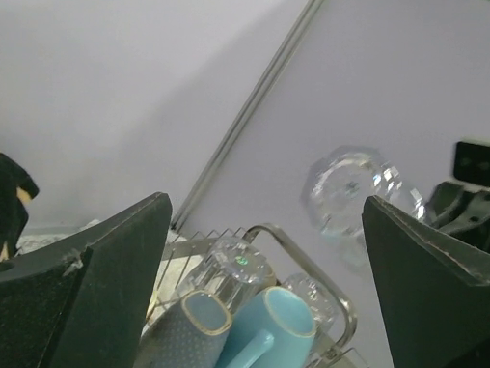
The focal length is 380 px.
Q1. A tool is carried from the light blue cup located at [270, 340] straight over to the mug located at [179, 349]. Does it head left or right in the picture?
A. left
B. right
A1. A

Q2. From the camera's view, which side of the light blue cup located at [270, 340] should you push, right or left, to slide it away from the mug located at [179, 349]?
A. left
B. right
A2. A

